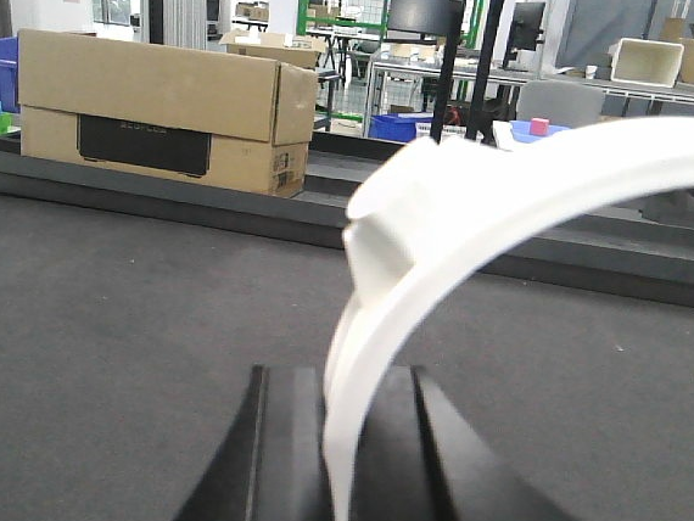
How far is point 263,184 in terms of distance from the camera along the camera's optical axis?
3.311 feet

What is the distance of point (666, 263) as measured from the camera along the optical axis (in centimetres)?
90.8

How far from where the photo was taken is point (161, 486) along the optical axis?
51.1 centimetres

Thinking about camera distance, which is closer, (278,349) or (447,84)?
(278,349)

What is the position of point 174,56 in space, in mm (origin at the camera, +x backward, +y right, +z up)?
(-966, -279, 331)

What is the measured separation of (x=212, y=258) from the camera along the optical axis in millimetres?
928

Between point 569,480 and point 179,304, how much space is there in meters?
0.501

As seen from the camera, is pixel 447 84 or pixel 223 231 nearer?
pixel 223 231

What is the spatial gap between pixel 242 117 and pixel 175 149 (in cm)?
13.4

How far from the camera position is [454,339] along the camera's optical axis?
0.778 meters

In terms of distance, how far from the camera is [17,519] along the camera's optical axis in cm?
46.5

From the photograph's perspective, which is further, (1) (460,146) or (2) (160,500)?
(2) (160,500)

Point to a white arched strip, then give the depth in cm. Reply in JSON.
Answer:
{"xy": [460, 218], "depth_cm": 8.4}

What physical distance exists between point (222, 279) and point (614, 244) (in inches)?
28.62

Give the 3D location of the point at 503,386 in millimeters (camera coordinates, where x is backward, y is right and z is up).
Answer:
(-695, 179, -144)

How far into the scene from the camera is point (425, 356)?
0.739 m

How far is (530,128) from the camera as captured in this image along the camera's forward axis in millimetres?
2174

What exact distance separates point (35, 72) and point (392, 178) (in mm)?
1106
